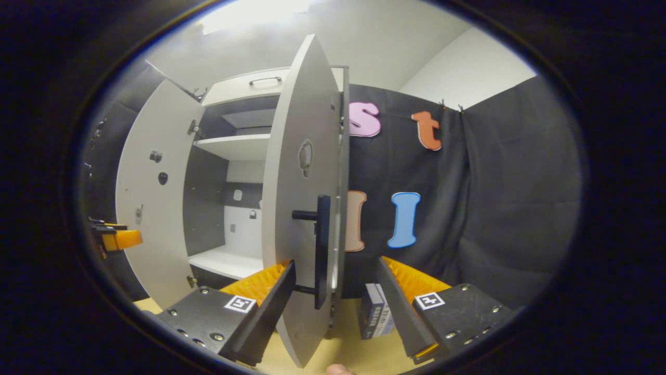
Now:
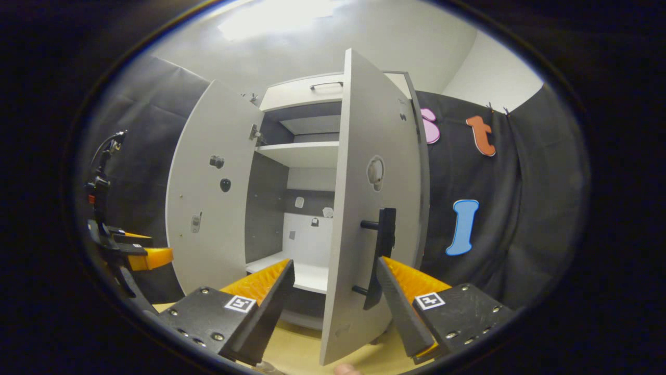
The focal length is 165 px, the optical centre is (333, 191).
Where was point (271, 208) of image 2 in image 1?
[210, 200]
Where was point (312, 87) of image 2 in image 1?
[251, 83]
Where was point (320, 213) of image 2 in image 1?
[257, 205]
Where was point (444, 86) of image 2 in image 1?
[402, 84]
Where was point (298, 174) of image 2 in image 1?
[237, 167]
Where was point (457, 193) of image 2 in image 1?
[395, 185]
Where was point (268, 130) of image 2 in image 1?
[208, 125]
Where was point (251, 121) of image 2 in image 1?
[191, 116]
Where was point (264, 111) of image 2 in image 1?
[205, 106]
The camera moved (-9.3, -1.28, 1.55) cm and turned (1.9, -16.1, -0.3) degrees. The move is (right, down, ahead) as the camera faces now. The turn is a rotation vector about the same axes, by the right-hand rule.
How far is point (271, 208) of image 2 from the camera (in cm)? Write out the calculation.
Match in image 1: (210, 200)
Lens distortion: too large to triangulate
Estimated depth ≈ 67.8 cm
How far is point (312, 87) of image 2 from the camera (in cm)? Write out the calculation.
Match in image 1: (251, 83)
Lens distortion: too large to triangulate
Estimated depth ≈ 47.5 cm
